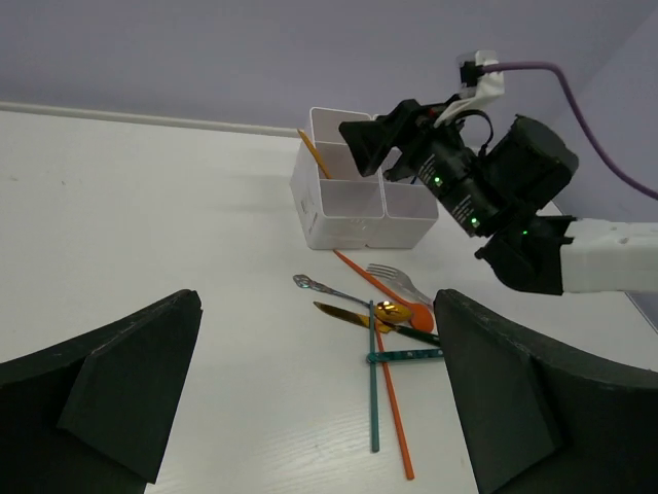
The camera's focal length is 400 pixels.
> Tell me if the surface at (66, 211) is nearer to the camera than 90 cm.
A: Yes B: No
A
> What's the distance from my viewpoint to the surface at (87, 55)?
A: 18.2 cm B: 38.0 cm C: 26.3 cm D: 54.8 cm
D
> What's the as-the-crow-flies distance from the surface at (87, 55) to the surface at (76, 258)?
A: 44.3 cm B: 30.3 cm
B
> Find out if the surface at (76, 258) is farther than 34 cm from the camera
A: Yes B: No
A
> how far apart the surface at (386, 324) and the surface at (243, 18)
A: 46.8 cm B: 67.9 cm C: 22.3 cm D: 32.3 cm
A
